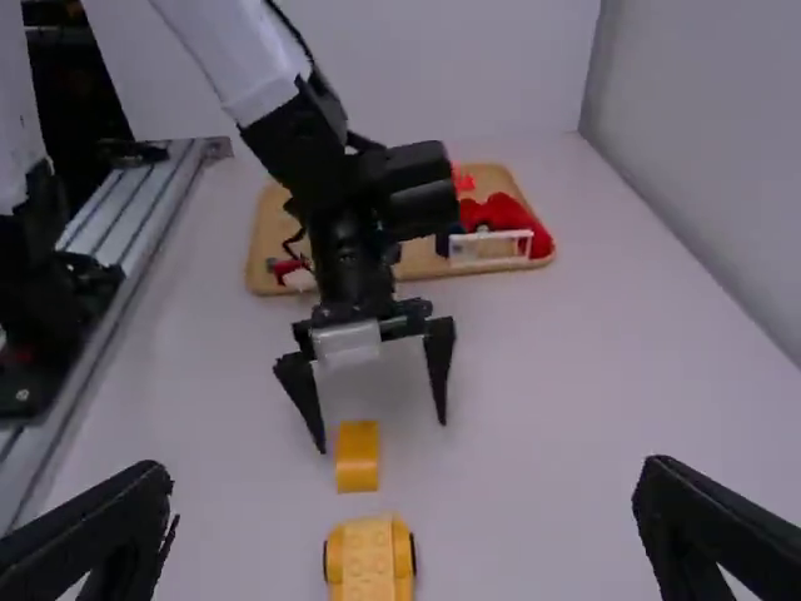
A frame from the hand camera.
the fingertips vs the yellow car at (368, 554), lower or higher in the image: higher
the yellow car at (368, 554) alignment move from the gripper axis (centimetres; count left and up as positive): +2.3, -20.6
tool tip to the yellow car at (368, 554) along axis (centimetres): 14.1
